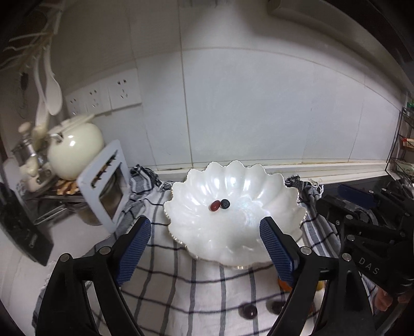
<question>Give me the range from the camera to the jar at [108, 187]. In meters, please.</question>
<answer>Roughly 0.33 meters from the viewpoint.</answer>
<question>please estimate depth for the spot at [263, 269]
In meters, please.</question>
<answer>It's roughly 0.24 meters from the lens.</answer>
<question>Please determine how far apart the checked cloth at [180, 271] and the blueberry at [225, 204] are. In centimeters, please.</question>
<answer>It comes to 18 centimeters.</answer>
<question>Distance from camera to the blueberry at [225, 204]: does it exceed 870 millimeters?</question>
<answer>no</answer>
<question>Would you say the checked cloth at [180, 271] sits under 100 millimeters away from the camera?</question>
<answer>no</answer>
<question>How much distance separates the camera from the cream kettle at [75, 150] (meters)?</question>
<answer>It's roughly 0.25 meters from the lens.</answer>
